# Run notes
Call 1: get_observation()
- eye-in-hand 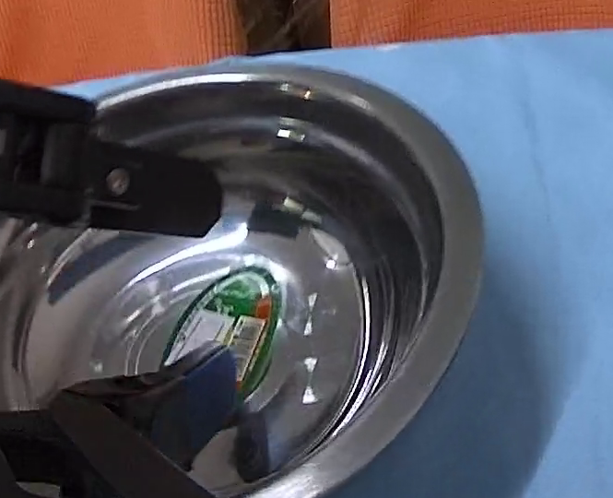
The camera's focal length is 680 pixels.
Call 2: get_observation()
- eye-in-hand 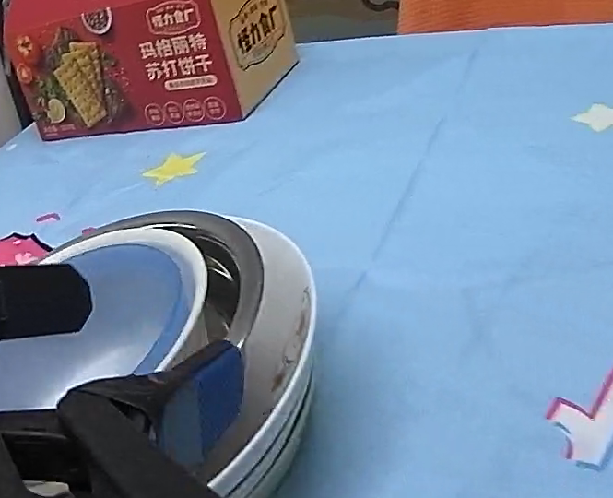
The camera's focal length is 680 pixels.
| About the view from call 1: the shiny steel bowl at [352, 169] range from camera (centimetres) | 17.6 |
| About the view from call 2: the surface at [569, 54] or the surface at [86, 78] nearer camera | surface at [569, 54] |
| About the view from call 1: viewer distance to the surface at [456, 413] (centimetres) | 15.3 |
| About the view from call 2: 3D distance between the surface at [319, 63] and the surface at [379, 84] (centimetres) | 9.8 |
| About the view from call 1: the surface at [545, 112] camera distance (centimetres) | 22.1 |
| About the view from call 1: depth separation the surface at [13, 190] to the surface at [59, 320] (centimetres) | 7.8 |
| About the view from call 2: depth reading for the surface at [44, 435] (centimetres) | 8.6 |
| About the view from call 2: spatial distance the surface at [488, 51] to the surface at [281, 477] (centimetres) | 39.6 |
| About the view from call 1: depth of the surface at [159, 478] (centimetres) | 7.4 |
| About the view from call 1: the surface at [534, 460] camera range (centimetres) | 14.0 |
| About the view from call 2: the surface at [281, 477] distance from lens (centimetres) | 23.5 |
